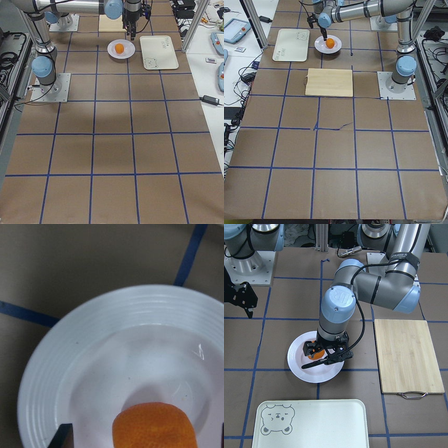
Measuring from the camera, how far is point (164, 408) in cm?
18.9

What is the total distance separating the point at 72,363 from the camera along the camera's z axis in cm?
20.1

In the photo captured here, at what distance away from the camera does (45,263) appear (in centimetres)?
20.9

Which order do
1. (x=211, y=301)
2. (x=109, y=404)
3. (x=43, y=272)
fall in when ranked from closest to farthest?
(x=211, y=301)
(x=43, y=272)
(x=109, y=404)

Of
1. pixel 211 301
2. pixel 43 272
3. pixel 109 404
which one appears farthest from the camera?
pixel 109 404

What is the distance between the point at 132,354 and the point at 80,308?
6.6 centimetres

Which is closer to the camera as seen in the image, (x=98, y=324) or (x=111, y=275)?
(x=98, y=324)

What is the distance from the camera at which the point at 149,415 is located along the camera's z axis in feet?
0.604

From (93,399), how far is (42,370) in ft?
0.192

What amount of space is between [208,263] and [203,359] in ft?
0.281

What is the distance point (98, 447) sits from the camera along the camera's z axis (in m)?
0.235

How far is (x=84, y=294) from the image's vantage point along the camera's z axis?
0.709ft

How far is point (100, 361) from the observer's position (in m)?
0.213

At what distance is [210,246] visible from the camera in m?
0.210

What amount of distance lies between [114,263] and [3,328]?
11.3 centimetres

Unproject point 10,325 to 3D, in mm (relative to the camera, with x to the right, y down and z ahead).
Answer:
(-89, -9, 220)

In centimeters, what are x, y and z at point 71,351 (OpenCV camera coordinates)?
(-3.2, 1.3, 19.7)

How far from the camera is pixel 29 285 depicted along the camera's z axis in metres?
0.213

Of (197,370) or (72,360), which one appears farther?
(197,370)

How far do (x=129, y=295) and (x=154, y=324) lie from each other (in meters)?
0.035

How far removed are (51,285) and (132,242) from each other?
0.079 metres

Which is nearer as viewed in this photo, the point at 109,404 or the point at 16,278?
the point at 16,278

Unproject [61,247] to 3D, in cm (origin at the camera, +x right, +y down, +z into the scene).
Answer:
(-4.2, -7.3, 20.7)
